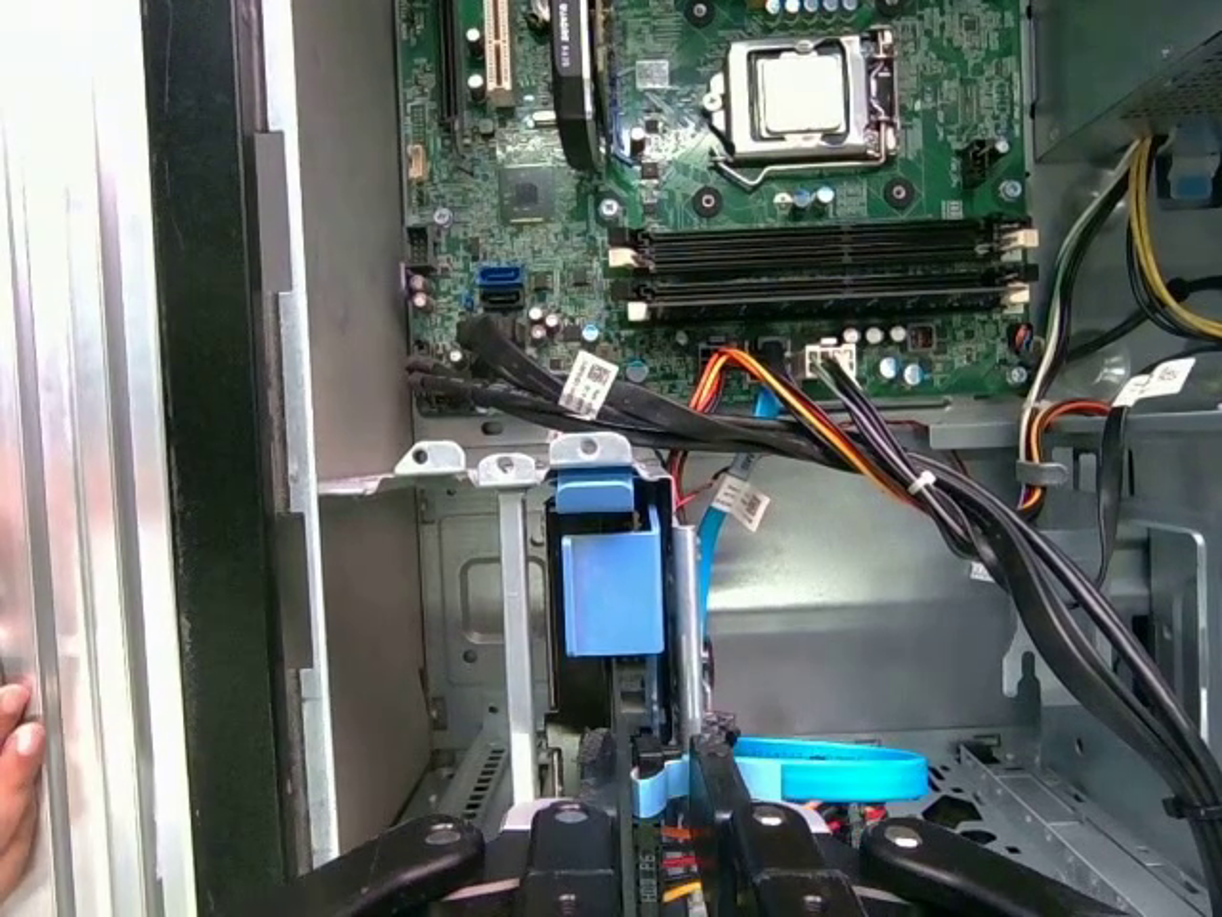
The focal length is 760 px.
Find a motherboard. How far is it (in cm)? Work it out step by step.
Position in the image: (659, 182)
Opposite edges: (405, 199), (1024, 199)
Apparent size = 1024 − 405 = 619 px
True size ≈ 24.2 cm
Depth = focal length × true size ÷ apparent size = 760 × 24.2 ÷ 619 = 29.7 cm
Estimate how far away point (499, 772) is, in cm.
27.6
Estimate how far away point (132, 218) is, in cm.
32.0
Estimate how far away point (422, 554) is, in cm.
31.5
